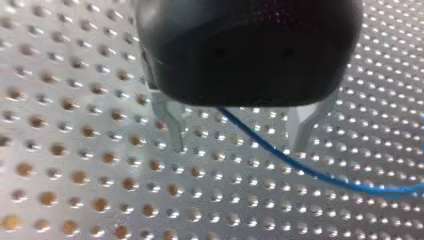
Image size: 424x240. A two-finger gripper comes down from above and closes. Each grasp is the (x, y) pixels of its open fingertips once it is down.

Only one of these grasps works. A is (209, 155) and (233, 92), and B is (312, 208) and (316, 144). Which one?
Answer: B

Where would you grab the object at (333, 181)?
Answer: [[269, 189], [288, 127]]

